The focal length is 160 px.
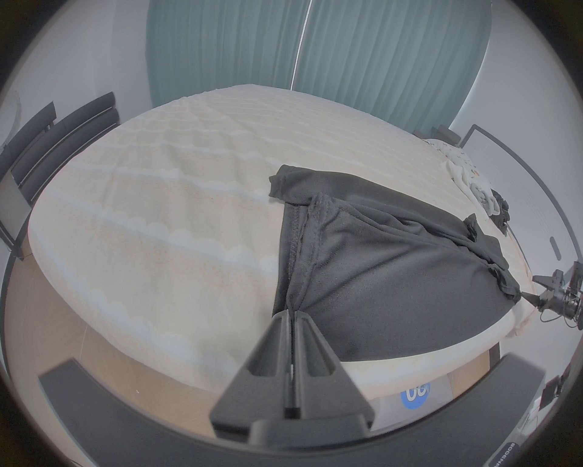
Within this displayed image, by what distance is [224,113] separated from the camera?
1.088 ft

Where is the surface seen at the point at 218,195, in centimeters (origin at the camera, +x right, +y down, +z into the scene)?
(-7.8, -4.1, 15.8)

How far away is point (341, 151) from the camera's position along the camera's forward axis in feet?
0.971

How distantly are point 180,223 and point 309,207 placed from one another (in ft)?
0.416

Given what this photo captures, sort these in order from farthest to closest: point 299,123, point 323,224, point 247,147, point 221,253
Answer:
point 299,123
point 247,147
point 323,224
point 221,253

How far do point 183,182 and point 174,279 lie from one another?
4.62 inches

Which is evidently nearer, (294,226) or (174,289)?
(174,289)

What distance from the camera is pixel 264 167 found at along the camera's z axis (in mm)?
204

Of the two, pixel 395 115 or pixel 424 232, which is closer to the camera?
pixel 424 232

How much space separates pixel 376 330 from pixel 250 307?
0.097m

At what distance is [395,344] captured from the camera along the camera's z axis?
0.321ft

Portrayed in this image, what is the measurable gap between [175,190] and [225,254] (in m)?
0.104

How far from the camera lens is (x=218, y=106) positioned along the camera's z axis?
0.377 meters

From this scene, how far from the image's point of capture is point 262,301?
0.348ft

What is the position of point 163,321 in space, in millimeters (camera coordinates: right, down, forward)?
(-87, 60, 81)

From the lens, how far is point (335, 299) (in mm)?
109

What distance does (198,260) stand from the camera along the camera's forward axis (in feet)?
0.371

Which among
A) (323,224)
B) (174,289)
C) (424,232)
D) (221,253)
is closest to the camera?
(174,289)

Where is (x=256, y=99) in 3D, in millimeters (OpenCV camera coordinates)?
(-134, -523, 493)

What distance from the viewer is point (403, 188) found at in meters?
0.266

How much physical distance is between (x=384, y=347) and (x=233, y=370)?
0.370ft

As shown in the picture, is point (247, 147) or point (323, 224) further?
point (247, 147)

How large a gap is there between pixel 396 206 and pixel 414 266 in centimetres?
8.1
